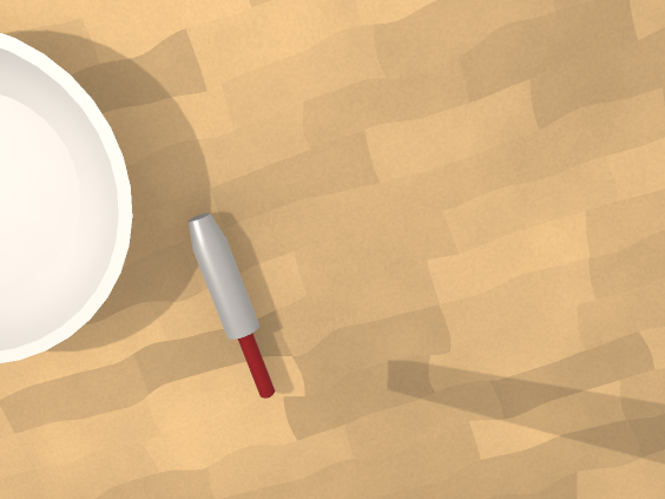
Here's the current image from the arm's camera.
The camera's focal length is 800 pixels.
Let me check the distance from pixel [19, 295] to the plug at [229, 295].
5.0 cm
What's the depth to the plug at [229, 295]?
18.5 cm
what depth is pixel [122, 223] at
17.1 cm
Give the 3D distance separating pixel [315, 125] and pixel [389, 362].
6.2 cm
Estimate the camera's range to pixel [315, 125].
18.4 cm
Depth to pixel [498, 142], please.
18.7 cm
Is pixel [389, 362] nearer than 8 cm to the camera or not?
No
